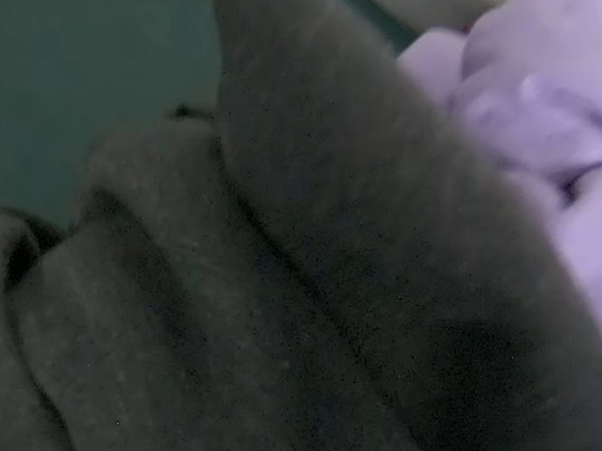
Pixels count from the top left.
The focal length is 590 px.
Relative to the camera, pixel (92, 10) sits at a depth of 28.8 centimetres.
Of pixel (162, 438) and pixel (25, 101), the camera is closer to pixel (162, 438).
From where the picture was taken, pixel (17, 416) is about 7.9 centimetres away.
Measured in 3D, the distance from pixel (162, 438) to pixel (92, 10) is 25.5 centimetres.
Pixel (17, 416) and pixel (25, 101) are 20.9 centimetres apart.
